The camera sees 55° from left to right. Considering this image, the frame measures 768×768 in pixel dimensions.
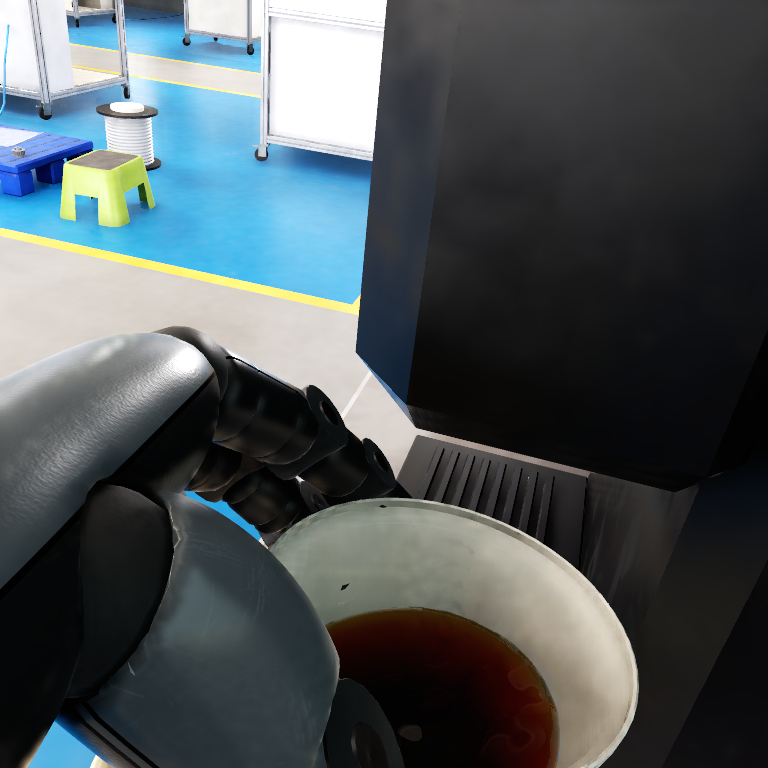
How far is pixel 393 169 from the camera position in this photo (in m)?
0.209

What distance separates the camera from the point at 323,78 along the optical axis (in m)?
3.814

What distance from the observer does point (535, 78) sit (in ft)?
0.567

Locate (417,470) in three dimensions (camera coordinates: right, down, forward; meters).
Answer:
(0.026, 0.066, 0.558)

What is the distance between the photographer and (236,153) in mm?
4190

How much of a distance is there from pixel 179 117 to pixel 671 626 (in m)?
5.112

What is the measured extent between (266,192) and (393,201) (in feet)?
11.758

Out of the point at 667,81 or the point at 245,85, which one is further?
the point at 245,85

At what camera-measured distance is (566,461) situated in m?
0.244

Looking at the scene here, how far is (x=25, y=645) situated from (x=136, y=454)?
0.106 feet

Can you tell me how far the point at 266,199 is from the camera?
3.538 meters

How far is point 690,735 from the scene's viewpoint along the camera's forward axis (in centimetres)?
26.1

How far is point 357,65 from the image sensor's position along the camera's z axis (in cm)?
373.4

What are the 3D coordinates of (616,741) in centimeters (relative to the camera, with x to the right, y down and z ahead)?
(4.6, 7.1, 14.5)

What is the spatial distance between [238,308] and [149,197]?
3.544ft

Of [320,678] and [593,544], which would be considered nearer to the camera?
[320,678]

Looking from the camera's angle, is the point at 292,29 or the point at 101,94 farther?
the point at 101,94

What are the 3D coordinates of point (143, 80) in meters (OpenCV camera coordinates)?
(-1.891, -2.386, 5.736)

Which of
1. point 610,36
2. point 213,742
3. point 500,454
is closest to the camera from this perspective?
point 213,742

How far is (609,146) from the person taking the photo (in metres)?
0.175

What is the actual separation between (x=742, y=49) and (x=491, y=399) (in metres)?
0.108

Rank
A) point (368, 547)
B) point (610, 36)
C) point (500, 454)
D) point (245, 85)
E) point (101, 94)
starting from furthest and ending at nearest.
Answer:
1. point (245, 85)
2. point (101, 94)
3. point (500, 454)
4. point (368, 547)
5. point (610, 36)

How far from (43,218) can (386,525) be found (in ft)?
10.706
